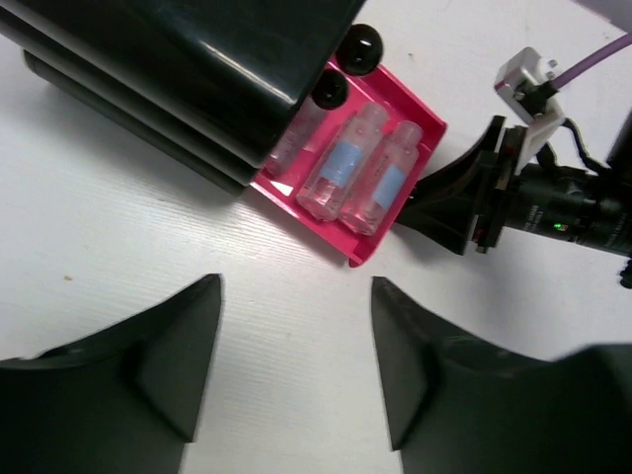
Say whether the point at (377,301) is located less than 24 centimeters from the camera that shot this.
Yes.
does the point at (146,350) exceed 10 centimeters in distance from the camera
No.
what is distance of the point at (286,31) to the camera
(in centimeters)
20 centimeters.
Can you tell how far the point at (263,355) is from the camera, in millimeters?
367 millimeters.
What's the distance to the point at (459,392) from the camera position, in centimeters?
6 centimeters.
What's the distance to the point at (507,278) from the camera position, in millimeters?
448 millimeters.
